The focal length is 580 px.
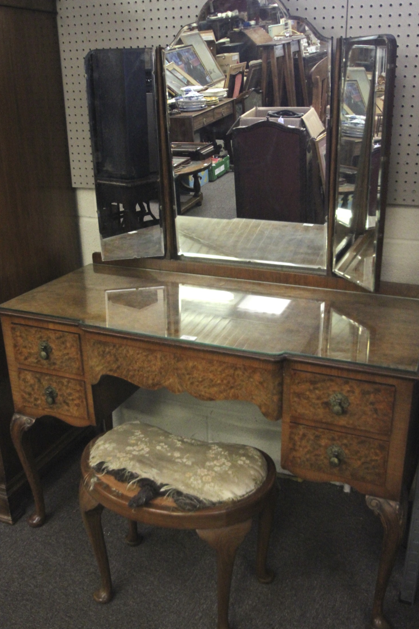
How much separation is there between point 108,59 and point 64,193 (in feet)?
1.78

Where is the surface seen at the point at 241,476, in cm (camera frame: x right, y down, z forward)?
(9, 45, 162)

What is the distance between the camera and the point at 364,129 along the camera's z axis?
1693mm

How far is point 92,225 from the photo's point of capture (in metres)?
2.37

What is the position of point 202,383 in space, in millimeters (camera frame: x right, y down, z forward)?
(-19, 198, 1660)

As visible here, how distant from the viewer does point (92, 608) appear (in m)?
1.82

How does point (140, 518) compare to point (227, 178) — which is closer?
point (140, 518)

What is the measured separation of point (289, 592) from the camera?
6.14 ft

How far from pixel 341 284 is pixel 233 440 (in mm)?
851

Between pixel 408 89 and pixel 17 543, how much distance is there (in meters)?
1.99

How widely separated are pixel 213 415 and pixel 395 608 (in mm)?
957

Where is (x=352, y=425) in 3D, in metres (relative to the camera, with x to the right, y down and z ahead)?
(0.38, 0.29, 1.53)

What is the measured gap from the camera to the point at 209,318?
1.73 meters

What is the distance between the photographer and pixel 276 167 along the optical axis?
6.16ft

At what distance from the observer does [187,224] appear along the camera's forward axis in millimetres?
2108

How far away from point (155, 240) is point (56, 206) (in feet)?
1.42

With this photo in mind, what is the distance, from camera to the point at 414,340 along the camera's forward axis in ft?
5.08

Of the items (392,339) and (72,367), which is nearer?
(392,339)

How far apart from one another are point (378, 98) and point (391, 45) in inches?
5.5

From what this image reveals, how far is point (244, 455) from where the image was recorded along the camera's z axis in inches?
67.4

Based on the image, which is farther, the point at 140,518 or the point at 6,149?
the point at 6,149
